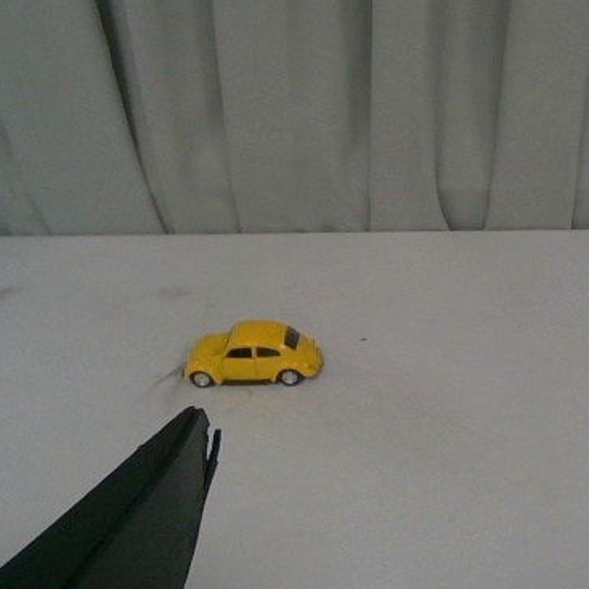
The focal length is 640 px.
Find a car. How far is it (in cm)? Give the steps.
Position in the image: (257, 352)
Edges: (189, 355), (319, 351)
Size in pixels = √((319 − 189)² + (355 − 351)²) = 130 px
Physical size ≈ 10.0 cm
Distance = focal length × physical size ÷ size in pixels = 640 × 10.0 ÷ 130 = 49.2 cm
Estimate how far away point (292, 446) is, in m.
0.446
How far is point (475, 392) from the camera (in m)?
0.490
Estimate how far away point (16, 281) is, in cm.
62.3
